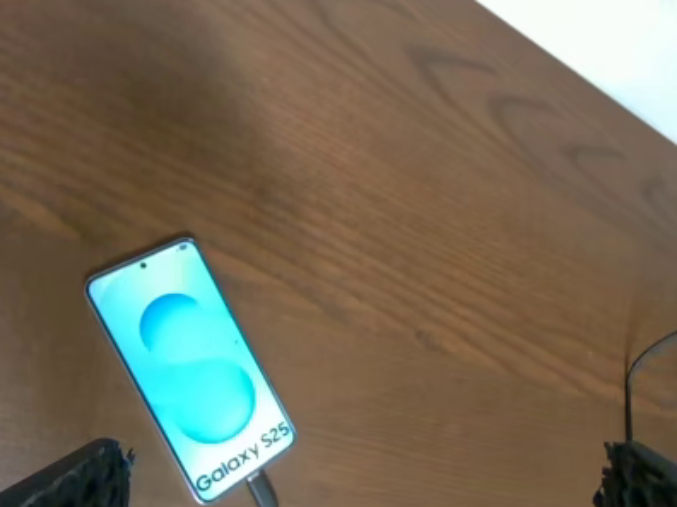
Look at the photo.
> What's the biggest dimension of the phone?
14.6 cm
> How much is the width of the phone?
6.7 cm
